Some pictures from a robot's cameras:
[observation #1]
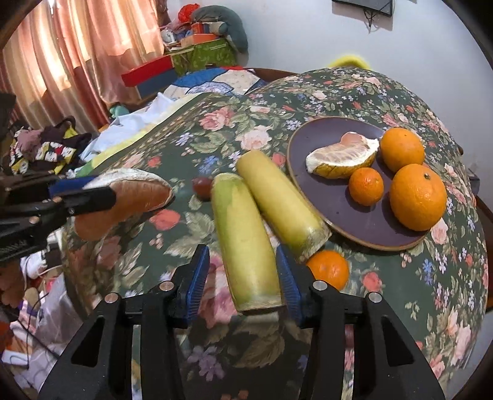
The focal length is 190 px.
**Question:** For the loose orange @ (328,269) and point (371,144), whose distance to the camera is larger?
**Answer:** I'd go with point (371,144).

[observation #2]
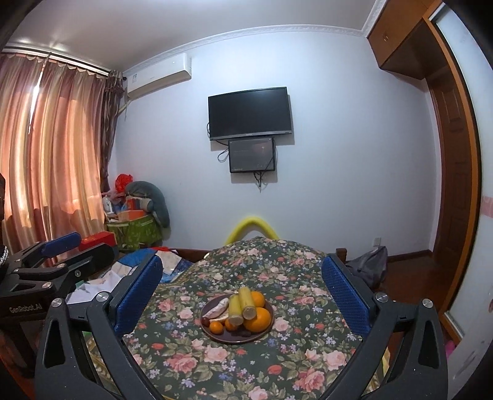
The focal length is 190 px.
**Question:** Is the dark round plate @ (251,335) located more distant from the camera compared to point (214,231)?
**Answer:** No.

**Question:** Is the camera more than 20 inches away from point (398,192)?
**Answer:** Yes.

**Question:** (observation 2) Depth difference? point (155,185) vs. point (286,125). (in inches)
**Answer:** About 17.3 inches further away.

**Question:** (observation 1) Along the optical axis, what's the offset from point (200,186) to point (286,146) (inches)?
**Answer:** Around 1.8 inches, I think.

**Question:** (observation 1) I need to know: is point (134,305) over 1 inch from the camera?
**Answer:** Yes.

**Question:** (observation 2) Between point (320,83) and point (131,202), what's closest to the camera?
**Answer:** Point (320,83) is nearer the lens.

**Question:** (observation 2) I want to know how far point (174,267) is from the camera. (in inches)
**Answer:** It's about 43.9 inches away.

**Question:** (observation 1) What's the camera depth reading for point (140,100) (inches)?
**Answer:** It's roughly 31.8 inches from the lens.

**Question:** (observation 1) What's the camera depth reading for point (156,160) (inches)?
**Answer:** Depth: 8.5 inches.

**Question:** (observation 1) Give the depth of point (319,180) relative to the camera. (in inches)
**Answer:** Approximately 7.2 inches.

